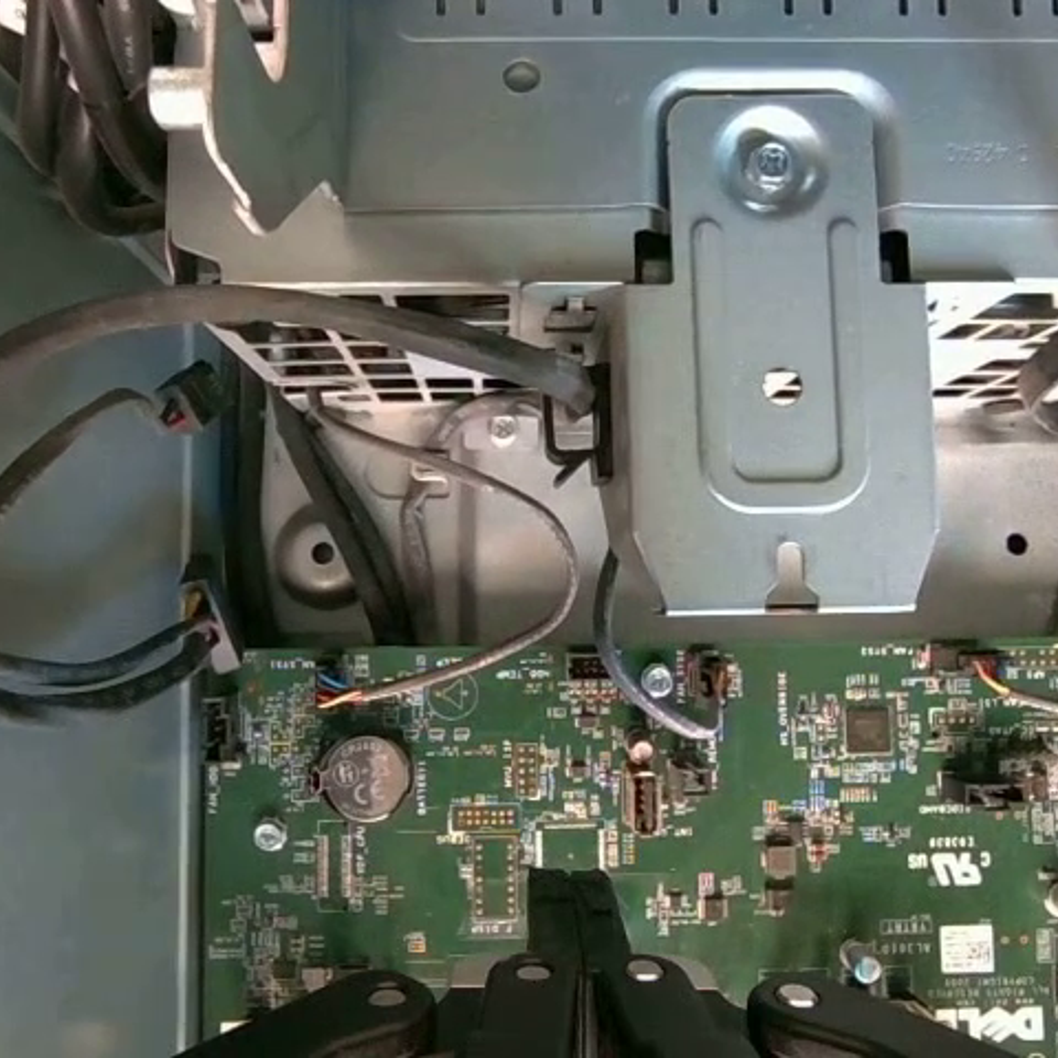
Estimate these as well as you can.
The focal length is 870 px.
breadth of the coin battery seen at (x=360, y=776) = 2.1 centimeters
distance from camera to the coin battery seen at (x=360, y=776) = 20.5 centimeters
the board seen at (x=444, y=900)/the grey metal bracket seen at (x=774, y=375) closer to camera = the grey metal bracket
